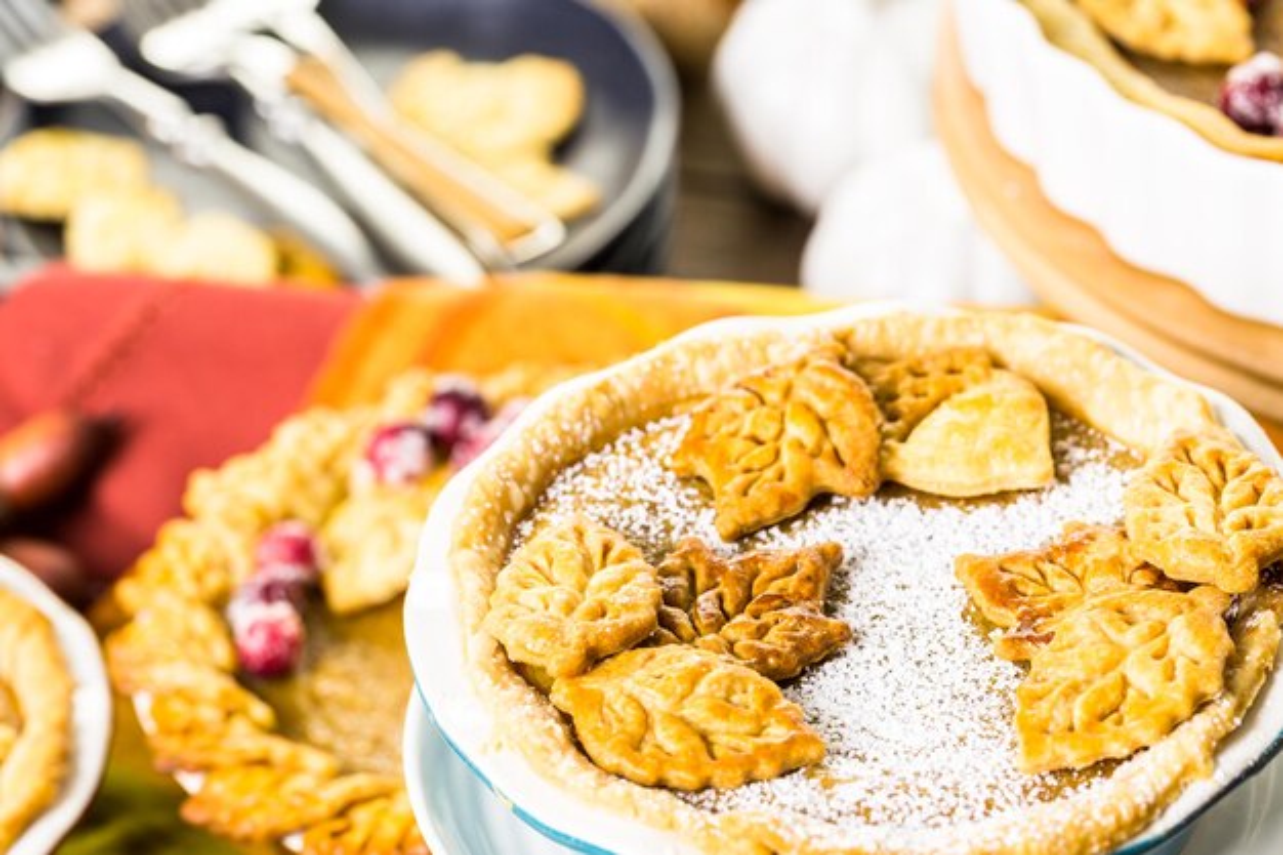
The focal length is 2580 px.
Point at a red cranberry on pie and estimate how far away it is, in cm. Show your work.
Position in the image: (269, 640)
Edge pixels: (251, 673), (287, 603)
Size in the image = sqrt((287 - 251)^2 + (673 - 603)^2) = 79 px
Actual size: about 1.7 cm
Depth = focal length * actual size / size in the image = 2580 * 1.7 / 79 = 55.5 cm
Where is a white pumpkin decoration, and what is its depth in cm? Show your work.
Position in the image: (906, 238)
Edge pixels: (820, 216), (1036, 298)
Size in the image = sqrt((1036 - 820)^2 + (298 - 216)^2) = 231 px
Actual size: about 6.6 cm
Depth = focal length * actual size / size in the image = 2580 * 6.6 / 231 = 73.7 cm
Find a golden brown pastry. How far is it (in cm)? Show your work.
Position in the image: (685, 720)
Edge pixels: (552, 698), (822, 743)
Size in the image = sqrt((822 - 552)^2 + (743 - 698)^2) = 274 px
Actual size: about 4.8 cm
Depth = focal length * actual size / size in the image = 2580 * 4.8 / 274 = 45.2 cm
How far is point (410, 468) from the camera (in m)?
0.60
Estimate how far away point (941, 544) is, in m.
0.49
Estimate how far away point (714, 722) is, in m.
0.45
